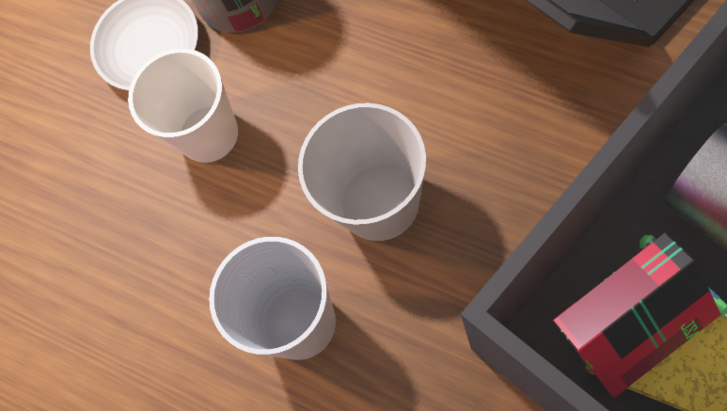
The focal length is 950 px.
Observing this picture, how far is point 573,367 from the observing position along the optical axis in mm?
658

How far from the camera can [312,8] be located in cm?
78.7

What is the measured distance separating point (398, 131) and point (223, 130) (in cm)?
14.0

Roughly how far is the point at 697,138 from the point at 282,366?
34.8cm

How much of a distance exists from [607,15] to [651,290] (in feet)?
0.718

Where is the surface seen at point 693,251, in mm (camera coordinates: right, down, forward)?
(235, 33, 670)

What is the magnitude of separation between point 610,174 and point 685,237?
0.355ft

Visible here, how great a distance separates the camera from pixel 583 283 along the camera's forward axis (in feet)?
2.215

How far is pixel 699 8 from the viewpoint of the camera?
0.731m

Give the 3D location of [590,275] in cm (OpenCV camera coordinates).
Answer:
(16.3, 5.0, 67.6)

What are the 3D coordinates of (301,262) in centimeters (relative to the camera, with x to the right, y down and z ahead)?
(-4.3, 3.9, 65.0)

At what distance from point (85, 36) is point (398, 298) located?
14.15 inches

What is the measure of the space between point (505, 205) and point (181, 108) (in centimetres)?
26.8

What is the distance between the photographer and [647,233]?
67.9cm

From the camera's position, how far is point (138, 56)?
2.605 ft

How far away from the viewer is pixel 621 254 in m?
0.677

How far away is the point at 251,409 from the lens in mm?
688

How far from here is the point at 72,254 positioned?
2.461ft
